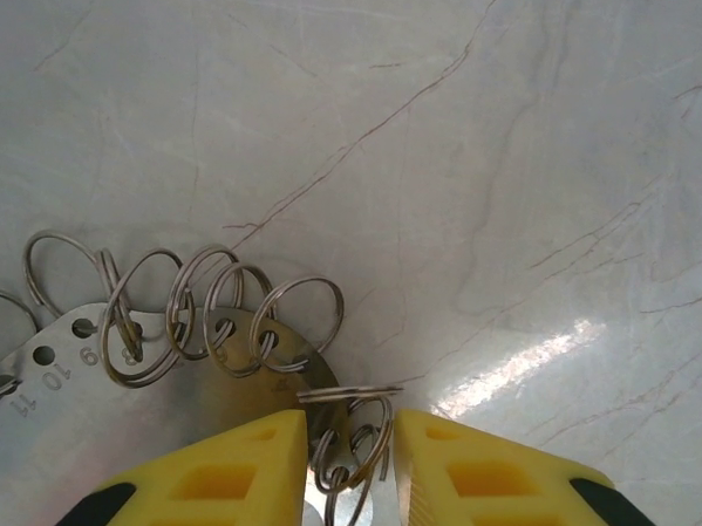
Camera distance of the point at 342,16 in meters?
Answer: 0.098 meters
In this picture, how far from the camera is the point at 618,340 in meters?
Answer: 0.113 meters
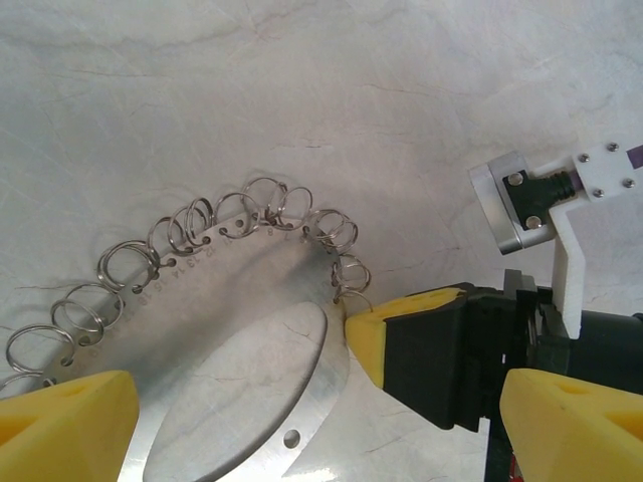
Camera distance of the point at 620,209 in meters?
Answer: 0.393 meters
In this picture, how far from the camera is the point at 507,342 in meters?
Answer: 0.167 meters
